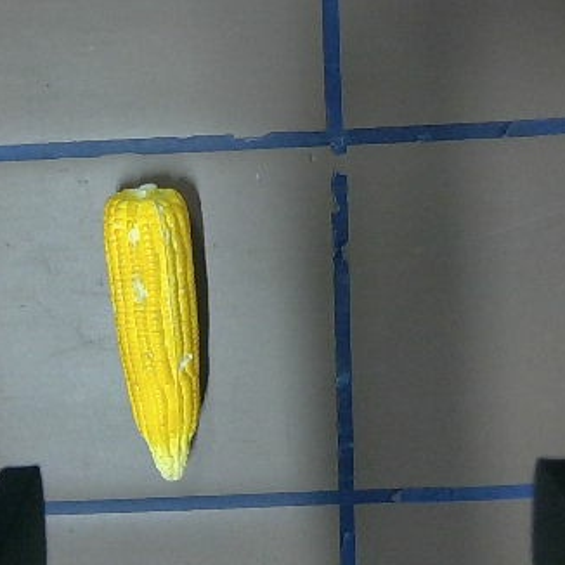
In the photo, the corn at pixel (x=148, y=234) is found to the left of the gripper.
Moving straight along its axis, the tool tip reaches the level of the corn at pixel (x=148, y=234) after 0.30 meters.
